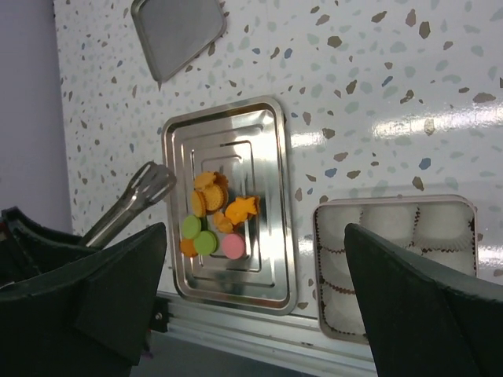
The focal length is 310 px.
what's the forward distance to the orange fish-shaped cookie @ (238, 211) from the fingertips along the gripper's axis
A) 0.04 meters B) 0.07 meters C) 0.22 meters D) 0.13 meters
C) 0.22 meters
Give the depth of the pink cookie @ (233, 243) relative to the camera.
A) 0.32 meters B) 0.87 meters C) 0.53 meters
C) 0.53 meters
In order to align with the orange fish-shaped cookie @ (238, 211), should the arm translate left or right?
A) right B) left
B) left
